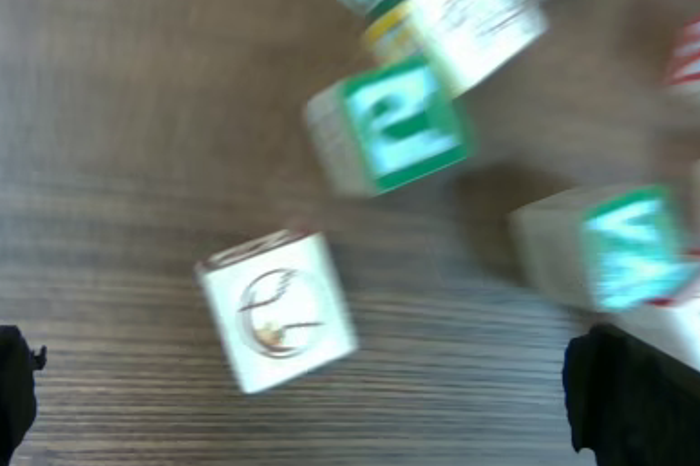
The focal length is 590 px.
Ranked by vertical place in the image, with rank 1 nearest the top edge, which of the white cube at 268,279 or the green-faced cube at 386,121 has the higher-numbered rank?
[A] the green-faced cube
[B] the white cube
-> [B]
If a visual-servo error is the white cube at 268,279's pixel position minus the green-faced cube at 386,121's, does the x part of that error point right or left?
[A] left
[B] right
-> [A]
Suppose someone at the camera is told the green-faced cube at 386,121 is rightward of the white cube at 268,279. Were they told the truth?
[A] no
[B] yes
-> [B]
